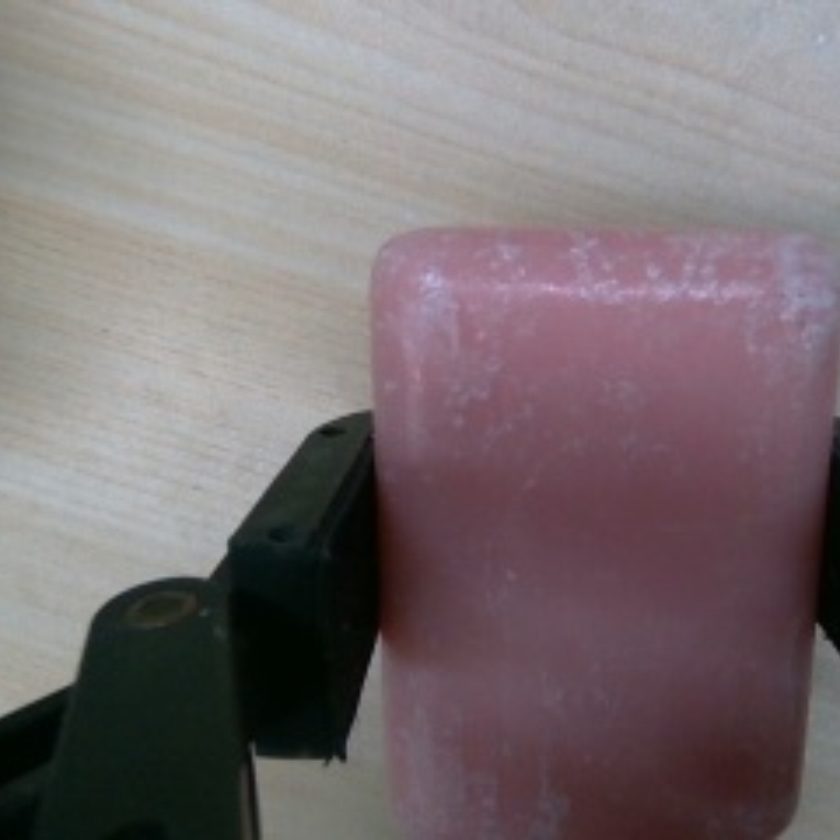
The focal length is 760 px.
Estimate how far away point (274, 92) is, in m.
0.125
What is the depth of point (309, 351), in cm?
13.0
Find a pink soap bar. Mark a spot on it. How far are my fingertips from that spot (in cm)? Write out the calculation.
Where the fingertips would meet: at (583, 463), depth ≈ 11.2 cm
Pink soap bar: at (603, 362), depth ≈ 7.8 cm
Forward = object depth − fingertip depth = 7.8 − 11.2 = -3.4 cm
Right of the fingertips ≈ -0.1 cm
Down from the fingertips ≈ -1.2 cm
Distance = √(forward² + right² + down²) = √((-3.4)² + (-0.1)² + (-1.2)²) = 3.6 cm
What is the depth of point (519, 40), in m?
0.120
